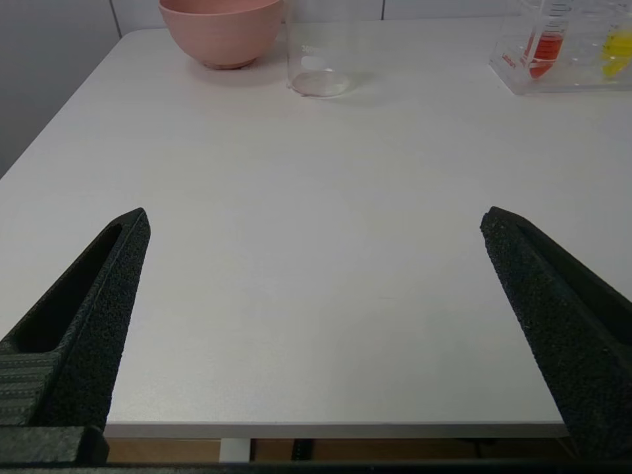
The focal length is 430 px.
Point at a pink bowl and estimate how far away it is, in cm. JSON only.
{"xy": [224, 30], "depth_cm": 46.6}
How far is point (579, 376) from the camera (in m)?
0.08
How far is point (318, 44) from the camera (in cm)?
47.3
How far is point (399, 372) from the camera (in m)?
0.23
